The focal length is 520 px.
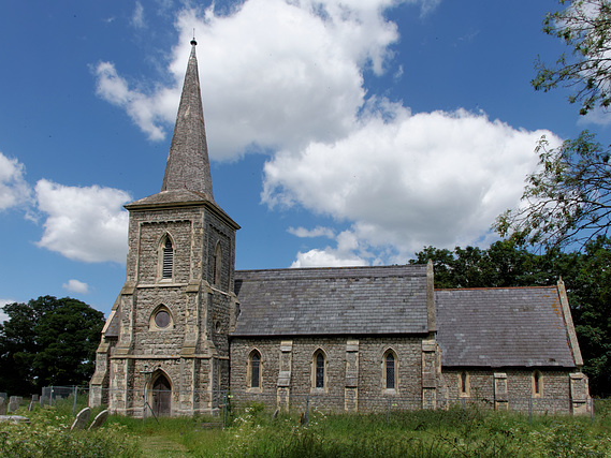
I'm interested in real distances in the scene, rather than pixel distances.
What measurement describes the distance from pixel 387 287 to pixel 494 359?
646 centimetres

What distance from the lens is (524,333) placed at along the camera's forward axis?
87.3 ft

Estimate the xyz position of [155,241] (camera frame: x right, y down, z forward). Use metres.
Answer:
(-7.46, 0.64, 25.98)

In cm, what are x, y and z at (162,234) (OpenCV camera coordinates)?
(-708, 27, 2597)

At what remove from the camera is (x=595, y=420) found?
65.9 ft

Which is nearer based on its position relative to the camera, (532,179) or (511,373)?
(532,179)

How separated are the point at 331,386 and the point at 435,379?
16.5 ft

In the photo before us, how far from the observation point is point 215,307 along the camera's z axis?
25.8 m

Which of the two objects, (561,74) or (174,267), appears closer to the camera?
(561,74)

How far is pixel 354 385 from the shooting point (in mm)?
24583

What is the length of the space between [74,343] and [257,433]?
44.0 m

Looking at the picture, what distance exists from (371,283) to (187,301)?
10087mm

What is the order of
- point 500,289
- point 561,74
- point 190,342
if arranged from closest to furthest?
point 561,74 → point 190,342 → point 500,289

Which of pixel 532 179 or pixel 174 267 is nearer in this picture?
pixel 532 179

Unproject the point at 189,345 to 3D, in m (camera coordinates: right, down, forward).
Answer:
(-5.25, 5.31, 23.70)

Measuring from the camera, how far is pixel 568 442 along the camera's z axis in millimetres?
10420

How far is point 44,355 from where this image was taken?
49.5 m

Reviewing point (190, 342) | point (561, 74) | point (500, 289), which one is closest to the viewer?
point (561, 74)

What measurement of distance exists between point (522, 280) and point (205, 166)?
2815cm

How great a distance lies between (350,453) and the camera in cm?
1082

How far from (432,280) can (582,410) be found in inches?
361

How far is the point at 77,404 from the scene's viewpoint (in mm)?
23597

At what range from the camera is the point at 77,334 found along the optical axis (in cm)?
5195
